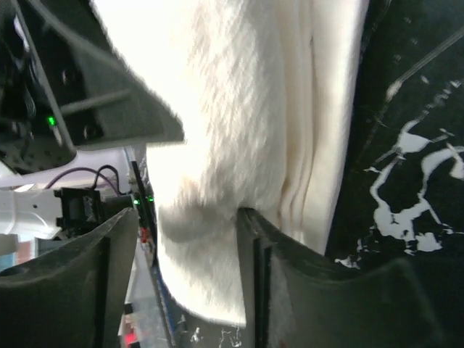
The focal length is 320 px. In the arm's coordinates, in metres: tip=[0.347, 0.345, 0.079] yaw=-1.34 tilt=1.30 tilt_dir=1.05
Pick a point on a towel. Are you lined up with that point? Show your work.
Towel: pixel (245, 61)
Going straight down, the gripper lands at: (189, 213)
Gap right in the picture: about 0.040 m
Gap up in the picture: about 0.062 m
Picture right, in the arm's axes = (cos(yaw), sin(yaw)) = (cos(-1.34), sin(-1.34)) = (0.229, -0.973)
Picture up, in the arm's axes = (-sin(yaw), cos(yaw)) = (0.973, 0.229)
Move = gap right * picture right + gap up * picture up = 0.040 * (0.229, -0.973) + 0.062 * (0.973, 0.229) = (0.069, -0.025) m
Target = tip + move = (0.347, 0.345) + (0.069, -0.025) = (0.416, 0.320) m
Length of the move = sqrt(0.069^2 + (-0.025)^2) = 0.073 m
Lined up (within 0.02 m)? 0.073 >= 0.02, so no
